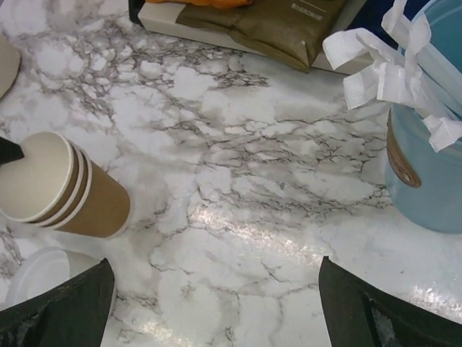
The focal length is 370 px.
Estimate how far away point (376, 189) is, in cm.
32.9
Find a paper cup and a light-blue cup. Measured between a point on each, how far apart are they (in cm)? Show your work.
Paper cup: at (32, 186), depth ≈ 32.1 cm
Light-blue cup: at (461, 189), depth ≈ 21.4 cm
Gap in the image plane ≈ 31.2 cm
Depth gap = 32.1 − 21.4 = 10.7 cm
Total distance = √(gap in the image plane² + depth gap²) = √(31.2² + 10.7²) = 33.0 cm
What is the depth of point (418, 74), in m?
0.152
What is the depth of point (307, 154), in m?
0.361
